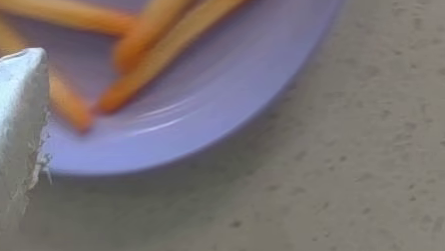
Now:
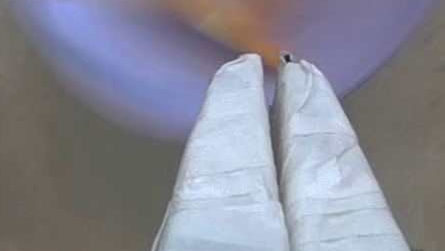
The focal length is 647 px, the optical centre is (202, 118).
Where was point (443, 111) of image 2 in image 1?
out of view
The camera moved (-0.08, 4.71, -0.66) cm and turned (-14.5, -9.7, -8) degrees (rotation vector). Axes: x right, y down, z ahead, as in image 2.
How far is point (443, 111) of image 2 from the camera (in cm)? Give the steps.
Same point in image 1: out of view, so can't triangulate
Depth by eye ≈ 27.2 cm
